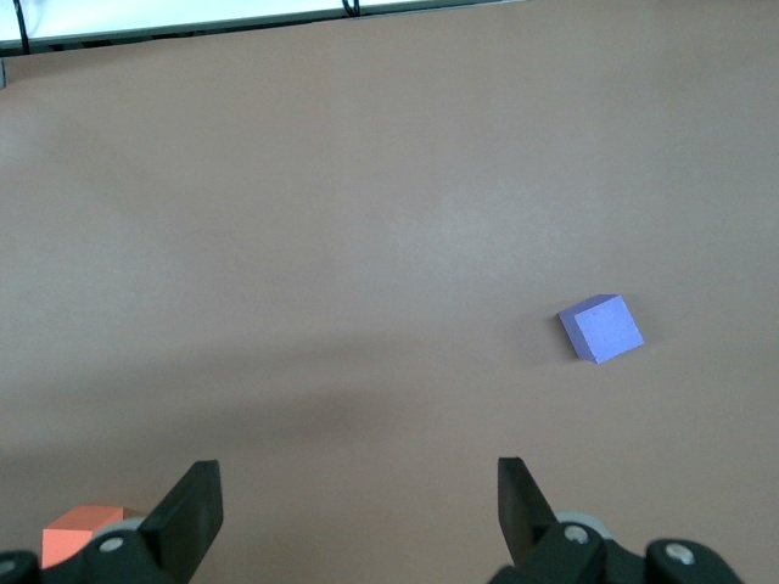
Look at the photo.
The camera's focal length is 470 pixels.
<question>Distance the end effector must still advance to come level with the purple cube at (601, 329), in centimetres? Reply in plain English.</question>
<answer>36.2 centimeters or so.</answer>
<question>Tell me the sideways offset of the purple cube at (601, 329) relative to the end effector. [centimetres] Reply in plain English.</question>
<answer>About 25.0 centimeters right.</answer>
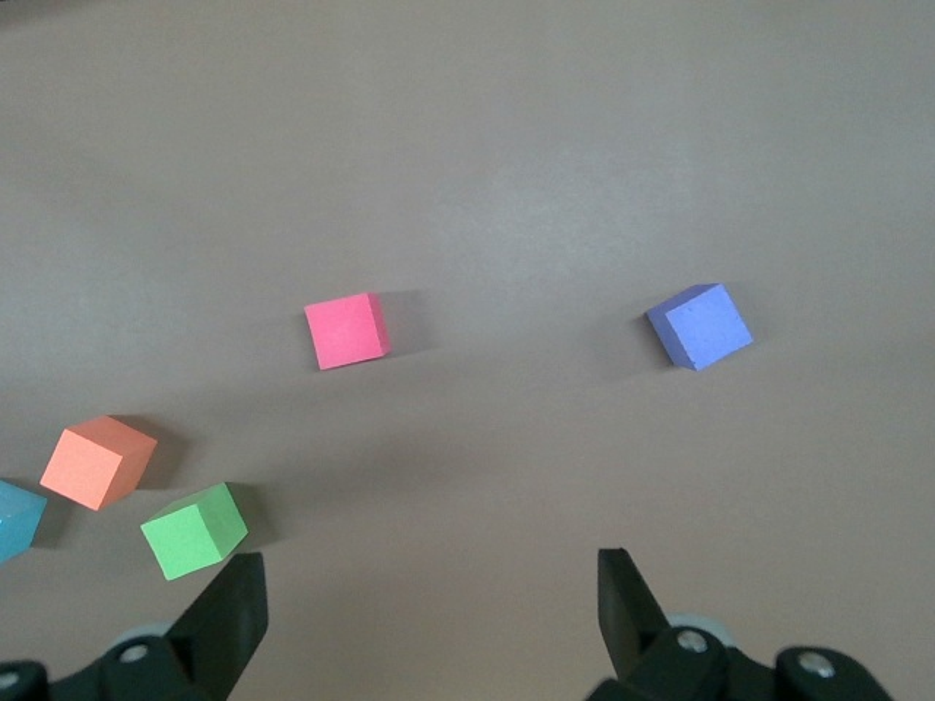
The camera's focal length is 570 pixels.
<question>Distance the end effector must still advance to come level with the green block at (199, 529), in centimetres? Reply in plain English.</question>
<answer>35.0 centimeters or so.</answer>
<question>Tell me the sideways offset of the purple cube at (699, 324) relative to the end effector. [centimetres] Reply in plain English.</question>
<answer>About 22.0 centimeters right.</answer>
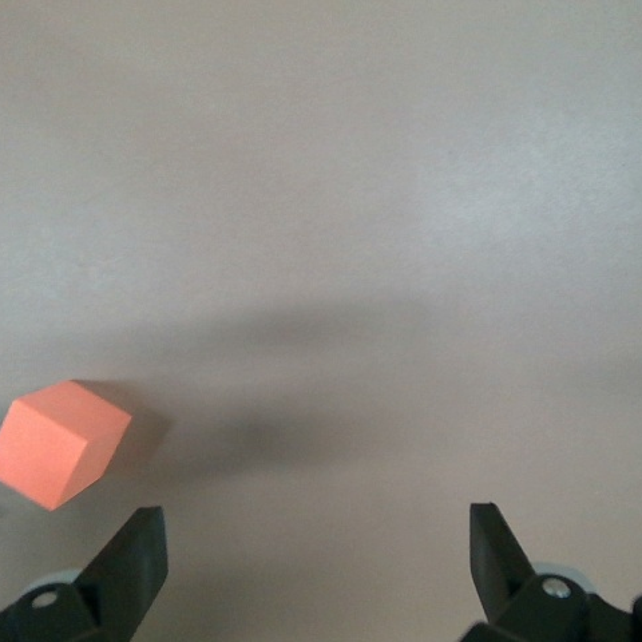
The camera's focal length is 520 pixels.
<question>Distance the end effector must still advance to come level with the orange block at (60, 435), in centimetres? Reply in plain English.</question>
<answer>18.4 centimeters or so.</answer>
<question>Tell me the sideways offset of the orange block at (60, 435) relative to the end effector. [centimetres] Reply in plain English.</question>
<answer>About 18.6 centimeters left.</answer>
